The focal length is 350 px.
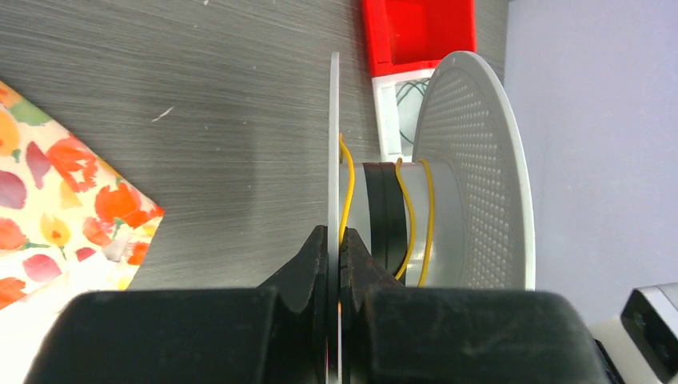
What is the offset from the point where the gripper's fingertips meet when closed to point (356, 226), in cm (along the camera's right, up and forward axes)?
(1.1, 0.3, 1.1)

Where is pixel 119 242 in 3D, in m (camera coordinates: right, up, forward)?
(-0.198, -0.044, 0.309)

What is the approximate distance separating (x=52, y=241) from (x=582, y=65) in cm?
84.5

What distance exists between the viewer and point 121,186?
0.964 feet

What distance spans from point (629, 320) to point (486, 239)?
0.141 m

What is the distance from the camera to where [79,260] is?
273 mm

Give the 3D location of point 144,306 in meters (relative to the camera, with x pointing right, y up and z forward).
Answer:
(-0.019, -0.011, 0.033)

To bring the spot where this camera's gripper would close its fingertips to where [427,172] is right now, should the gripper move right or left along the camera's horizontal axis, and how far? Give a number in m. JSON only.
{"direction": "right", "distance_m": 0.047}

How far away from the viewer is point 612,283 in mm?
631

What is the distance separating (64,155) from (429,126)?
281 millimetres

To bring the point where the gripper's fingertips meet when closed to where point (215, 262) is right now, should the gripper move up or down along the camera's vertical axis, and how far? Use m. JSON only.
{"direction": "down", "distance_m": 0.055}

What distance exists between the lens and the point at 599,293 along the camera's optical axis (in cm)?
64.7

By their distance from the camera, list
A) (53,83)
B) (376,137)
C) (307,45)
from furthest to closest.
(376,137) → (307,45) → (53,83)

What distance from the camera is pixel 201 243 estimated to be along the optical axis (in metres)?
0.362

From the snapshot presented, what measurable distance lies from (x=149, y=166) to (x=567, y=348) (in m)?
0.359

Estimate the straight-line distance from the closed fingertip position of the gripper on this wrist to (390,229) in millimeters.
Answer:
31

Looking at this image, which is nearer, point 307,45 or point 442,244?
point 442,244

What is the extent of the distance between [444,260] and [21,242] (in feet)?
1.004

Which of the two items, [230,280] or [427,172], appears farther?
[230,280]

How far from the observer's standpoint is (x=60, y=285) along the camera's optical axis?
0.271 m

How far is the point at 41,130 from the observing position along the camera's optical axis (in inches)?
10.37

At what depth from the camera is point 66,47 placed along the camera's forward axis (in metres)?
0.280

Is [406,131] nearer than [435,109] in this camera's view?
No

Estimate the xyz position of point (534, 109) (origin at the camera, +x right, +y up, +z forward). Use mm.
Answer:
(413, 179, 724)

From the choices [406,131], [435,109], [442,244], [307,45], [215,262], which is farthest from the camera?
[406,131]

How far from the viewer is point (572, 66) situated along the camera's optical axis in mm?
671

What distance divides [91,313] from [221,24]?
38.8 centimetres
